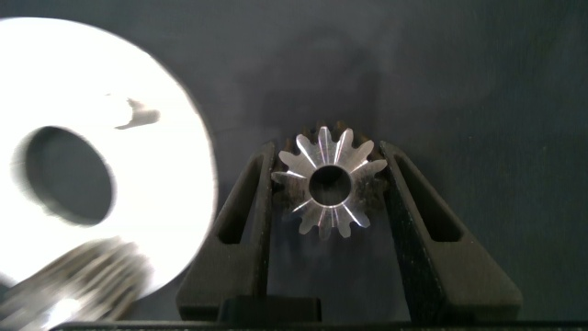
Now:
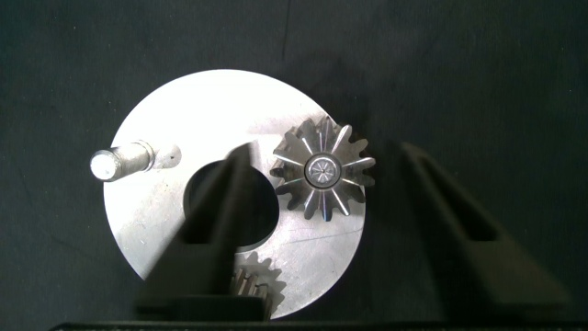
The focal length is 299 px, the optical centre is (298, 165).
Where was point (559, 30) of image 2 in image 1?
out of view
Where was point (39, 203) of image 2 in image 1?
out of view
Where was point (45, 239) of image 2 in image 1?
out of view
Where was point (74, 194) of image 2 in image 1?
out of view
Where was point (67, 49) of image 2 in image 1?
out of view
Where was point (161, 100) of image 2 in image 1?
out of view
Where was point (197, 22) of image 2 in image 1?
out of view
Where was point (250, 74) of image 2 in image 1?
[42, 24]
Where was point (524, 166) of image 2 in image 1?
[377, 86]
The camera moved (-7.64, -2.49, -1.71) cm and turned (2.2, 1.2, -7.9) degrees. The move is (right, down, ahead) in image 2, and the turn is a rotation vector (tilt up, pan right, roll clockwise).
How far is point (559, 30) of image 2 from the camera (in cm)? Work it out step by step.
Match in image 1: out of view, so can't triangulate
Depth ~ 13.5 cm
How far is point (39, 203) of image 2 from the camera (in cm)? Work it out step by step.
Match in image 1: out of view, so can't triangulate
Depth ~ 16.8 cm
